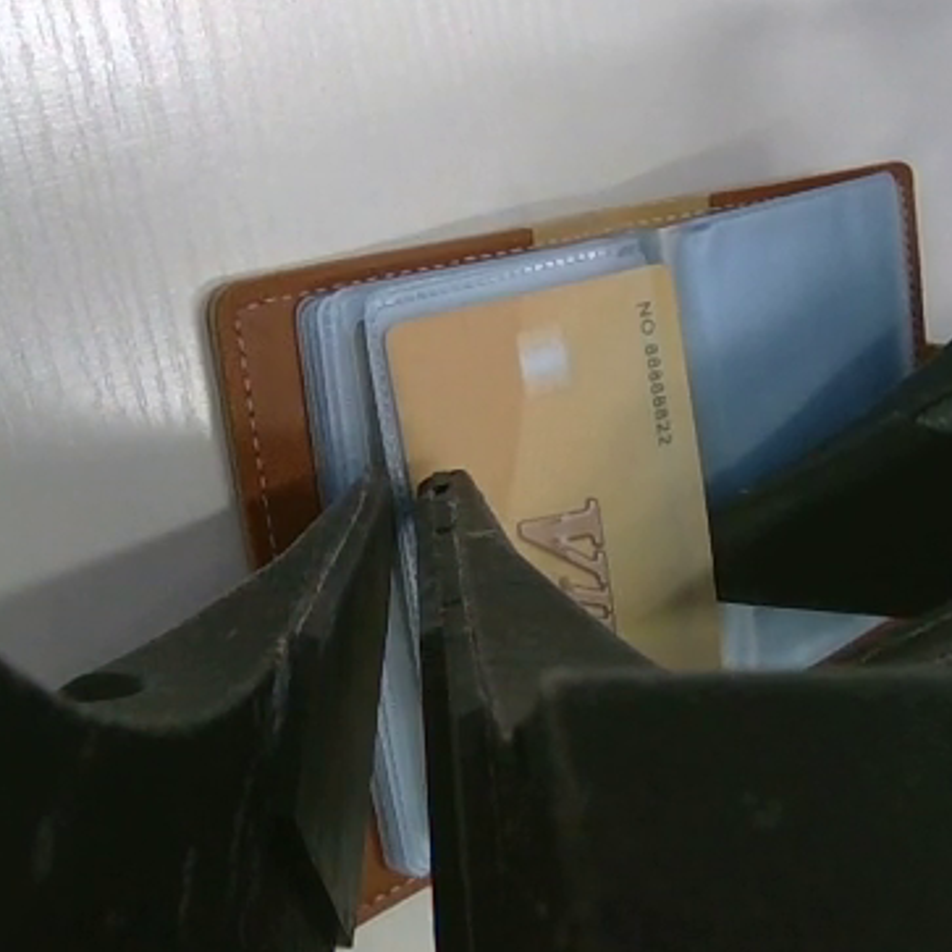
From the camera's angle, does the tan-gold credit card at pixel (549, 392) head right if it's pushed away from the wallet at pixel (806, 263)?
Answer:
no
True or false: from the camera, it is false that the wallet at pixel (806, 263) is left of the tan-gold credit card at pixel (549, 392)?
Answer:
true
